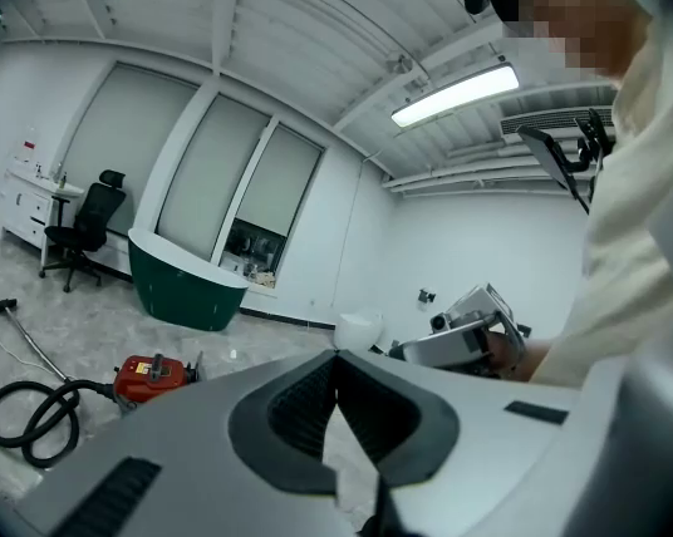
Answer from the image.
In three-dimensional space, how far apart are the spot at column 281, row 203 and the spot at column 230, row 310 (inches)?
61.9 inches
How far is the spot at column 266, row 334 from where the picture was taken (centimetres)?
208.8 centimetres
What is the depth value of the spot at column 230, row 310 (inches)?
67.2 inches
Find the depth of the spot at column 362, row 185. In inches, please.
112.3 inches
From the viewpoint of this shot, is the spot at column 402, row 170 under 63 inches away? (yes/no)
no
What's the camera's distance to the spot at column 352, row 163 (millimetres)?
2702 millimetres
